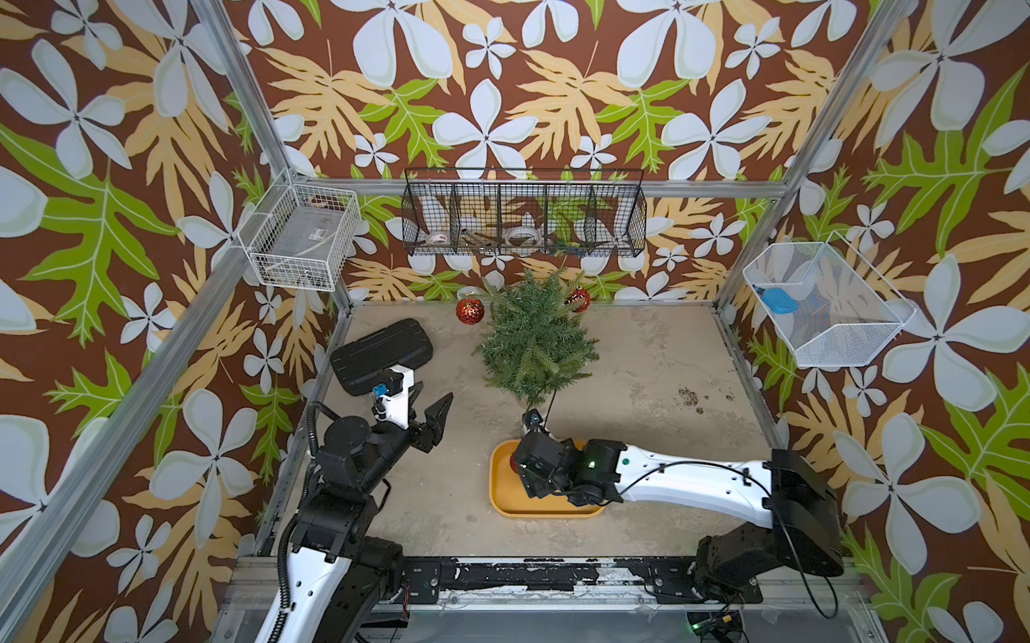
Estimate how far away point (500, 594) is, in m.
0.744
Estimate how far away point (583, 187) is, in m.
0.933
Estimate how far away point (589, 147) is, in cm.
89.0
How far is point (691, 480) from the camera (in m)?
0.484
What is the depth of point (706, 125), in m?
0.857
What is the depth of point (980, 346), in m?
0.558
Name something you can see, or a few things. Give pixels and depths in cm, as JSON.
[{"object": "small green christmas tree", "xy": [534, 344], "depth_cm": 77.3}, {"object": "white wire basket", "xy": [298, 237], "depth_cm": 87.2}, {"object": "blue object in basket", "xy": [780, 301], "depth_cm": 87.0}, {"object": "white mesh basket", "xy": [845, 315], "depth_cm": 79.5}, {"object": "black base rail", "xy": [447, 578], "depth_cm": 76.5}, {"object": "white tape roll", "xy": [522, 235], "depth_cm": 100.2}]
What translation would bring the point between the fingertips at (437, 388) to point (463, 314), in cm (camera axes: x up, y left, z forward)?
13.5, -3.7, 7.1
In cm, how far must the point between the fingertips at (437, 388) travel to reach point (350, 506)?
23.5
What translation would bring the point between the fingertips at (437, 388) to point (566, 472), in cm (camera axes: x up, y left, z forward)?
-11.5, -21.4, -9.6
